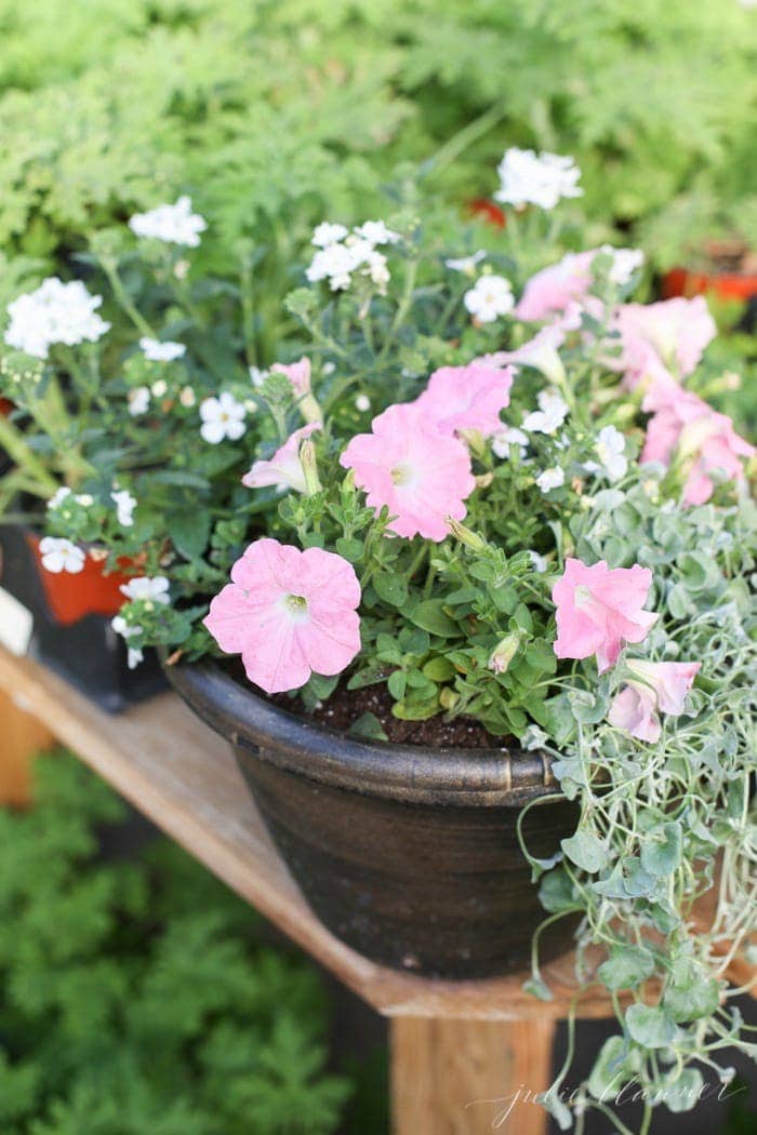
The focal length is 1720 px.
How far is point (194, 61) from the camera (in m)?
1.099
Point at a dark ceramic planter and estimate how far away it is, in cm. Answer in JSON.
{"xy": [397, 835], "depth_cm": 77.4}
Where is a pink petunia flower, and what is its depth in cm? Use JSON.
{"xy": [288, 614], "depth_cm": 72.5}
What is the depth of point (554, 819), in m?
0.763
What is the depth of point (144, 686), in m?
1.027
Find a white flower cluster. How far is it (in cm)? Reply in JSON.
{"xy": [350, 253], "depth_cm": 82.0}
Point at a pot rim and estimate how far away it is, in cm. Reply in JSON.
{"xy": [359, 752], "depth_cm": 74.1}
